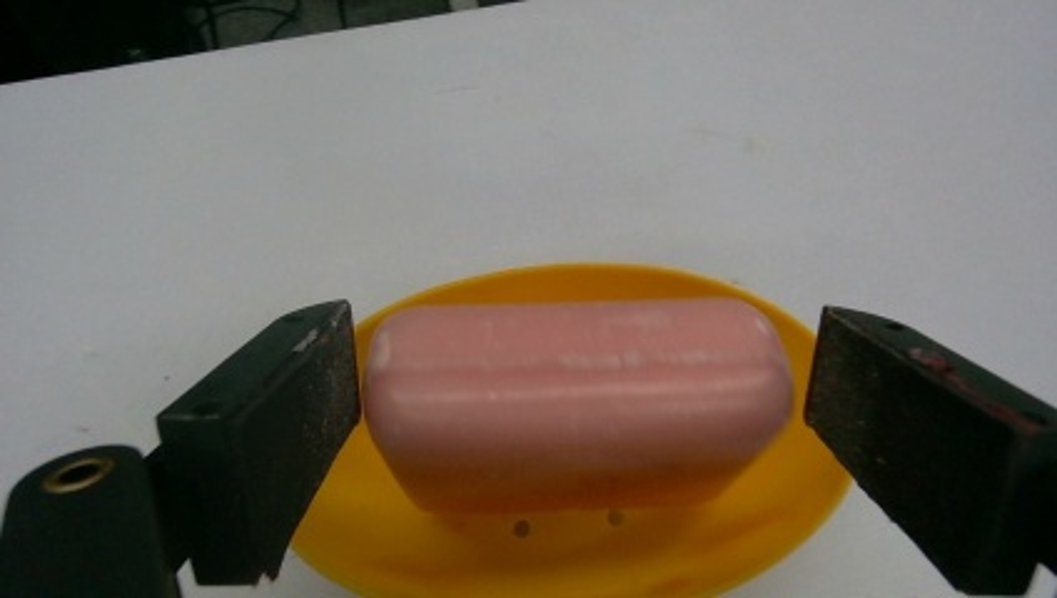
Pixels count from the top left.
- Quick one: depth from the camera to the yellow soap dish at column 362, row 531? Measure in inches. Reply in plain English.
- The camera is 4.7 in from the yellow soap dish at column 362, row 531.
